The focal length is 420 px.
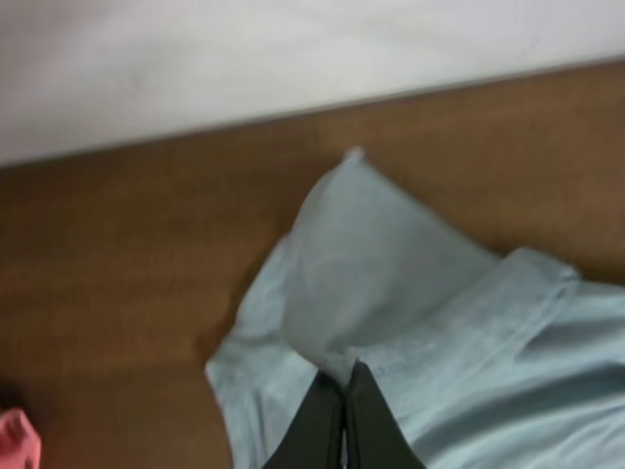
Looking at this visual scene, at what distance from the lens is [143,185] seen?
0.963 ft

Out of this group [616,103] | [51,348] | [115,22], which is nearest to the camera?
[115,22]

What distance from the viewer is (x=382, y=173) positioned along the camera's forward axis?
0.271 meters

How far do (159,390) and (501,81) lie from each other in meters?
0.295

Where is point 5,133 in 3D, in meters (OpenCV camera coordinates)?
(-0.187, -0.062, 0.273)

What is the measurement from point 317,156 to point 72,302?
0.610 ft

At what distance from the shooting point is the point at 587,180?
0.250 m

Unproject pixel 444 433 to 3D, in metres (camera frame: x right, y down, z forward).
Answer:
(0.076, 0.114, 0.236)

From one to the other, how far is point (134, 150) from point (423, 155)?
19.5 cm

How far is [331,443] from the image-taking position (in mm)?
62

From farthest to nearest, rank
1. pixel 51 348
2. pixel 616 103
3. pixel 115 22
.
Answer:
pixel 51 348 → pixel 616 103 → pixel 115 22

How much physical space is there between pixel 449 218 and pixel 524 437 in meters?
0.134

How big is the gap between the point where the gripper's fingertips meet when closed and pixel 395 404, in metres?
0.162

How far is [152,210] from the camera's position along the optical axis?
0.951 feet

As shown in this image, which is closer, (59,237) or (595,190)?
(595,190)

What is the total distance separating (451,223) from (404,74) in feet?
0.318

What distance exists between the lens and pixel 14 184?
308mm

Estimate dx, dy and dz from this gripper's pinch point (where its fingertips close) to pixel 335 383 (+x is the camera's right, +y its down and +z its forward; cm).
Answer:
(-0.3, -0.5, -1.4)

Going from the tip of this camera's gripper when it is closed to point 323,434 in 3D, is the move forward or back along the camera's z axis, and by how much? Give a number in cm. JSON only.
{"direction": "back", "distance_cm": 3.2}

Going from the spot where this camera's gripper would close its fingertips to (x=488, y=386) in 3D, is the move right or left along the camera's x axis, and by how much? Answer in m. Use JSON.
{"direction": "right", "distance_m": 0.095}

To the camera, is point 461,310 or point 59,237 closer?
point 461,310

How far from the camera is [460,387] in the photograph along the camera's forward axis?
0.776 feet

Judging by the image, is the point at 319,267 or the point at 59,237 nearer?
the point at 319,267

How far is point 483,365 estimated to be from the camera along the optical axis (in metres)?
0.234

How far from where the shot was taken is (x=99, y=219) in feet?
0.966

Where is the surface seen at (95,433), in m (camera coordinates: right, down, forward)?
(-0.133, 0.123, 0.271)

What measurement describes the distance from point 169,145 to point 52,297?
12.6 cm
